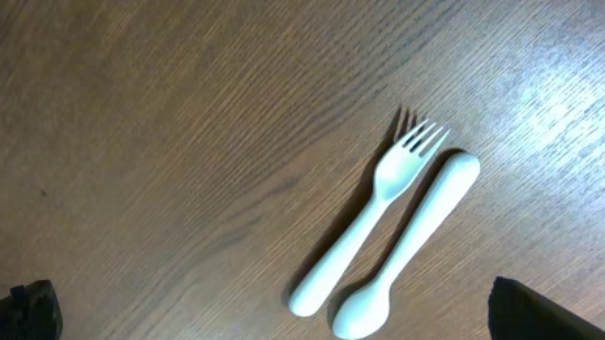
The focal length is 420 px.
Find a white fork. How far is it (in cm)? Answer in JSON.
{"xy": [402, 163], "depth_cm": 25.4}
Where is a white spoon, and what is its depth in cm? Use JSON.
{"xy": [364, 309], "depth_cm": 29.1}
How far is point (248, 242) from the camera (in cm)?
28.1
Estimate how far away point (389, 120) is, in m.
0.25
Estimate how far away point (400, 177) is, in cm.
25.6
